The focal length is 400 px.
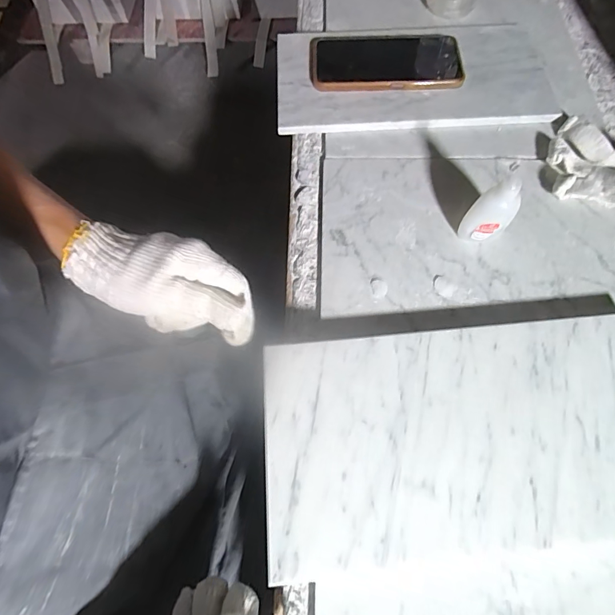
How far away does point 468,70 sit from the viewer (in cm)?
42.2

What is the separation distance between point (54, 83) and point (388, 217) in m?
1.696

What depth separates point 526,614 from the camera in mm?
273

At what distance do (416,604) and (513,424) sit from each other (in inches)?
5.20

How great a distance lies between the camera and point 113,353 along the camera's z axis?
1.042 feet

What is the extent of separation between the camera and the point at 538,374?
0.302 metres

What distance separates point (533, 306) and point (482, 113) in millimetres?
219

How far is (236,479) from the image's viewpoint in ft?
1.319

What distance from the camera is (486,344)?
31.1 centimetres

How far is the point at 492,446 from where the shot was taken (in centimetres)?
28.8

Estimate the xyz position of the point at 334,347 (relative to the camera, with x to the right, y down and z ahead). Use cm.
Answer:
(2.2, 2.9, 31.7)

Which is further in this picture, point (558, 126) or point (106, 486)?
point (558, 126)

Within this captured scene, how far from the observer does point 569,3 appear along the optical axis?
48.9cm

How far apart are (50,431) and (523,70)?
55.9cm

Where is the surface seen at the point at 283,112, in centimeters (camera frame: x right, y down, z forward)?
(-2.5, -21.2, 41.6)

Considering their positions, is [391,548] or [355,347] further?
[355,347]

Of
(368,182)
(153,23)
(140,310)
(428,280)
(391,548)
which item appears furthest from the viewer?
(153,23)

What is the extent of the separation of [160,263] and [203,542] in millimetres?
227

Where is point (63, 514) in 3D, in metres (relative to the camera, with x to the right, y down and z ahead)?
(-0.143, 0.120, 0.260)

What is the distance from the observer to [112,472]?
28.8cm

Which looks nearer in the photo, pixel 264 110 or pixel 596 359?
pixel 596 359

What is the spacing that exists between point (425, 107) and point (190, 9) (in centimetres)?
138.8

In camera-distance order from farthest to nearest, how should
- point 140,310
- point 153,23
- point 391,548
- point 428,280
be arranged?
1. point 153,23
2. point 428,280
3. point 140,310
4. point 391,548
